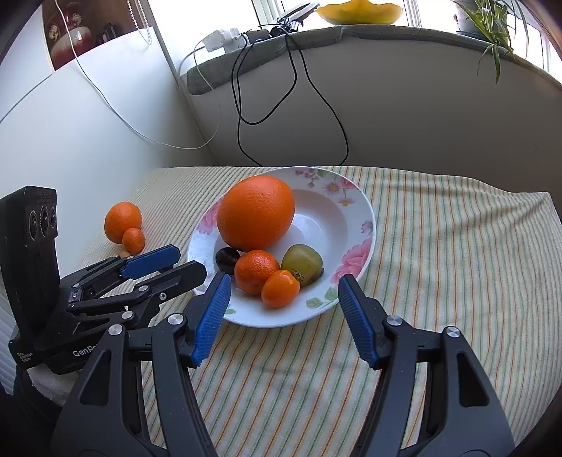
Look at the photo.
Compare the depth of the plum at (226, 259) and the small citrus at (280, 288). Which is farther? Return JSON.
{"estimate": "plum"}
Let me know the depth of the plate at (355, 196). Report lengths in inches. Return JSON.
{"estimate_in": 7.4}
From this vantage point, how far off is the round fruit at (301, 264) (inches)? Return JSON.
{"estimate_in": 6.2}
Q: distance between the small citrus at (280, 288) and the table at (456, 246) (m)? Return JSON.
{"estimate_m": 0.165}
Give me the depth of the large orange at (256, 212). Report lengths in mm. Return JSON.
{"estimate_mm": 170}
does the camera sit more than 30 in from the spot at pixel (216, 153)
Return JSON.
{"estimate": false}
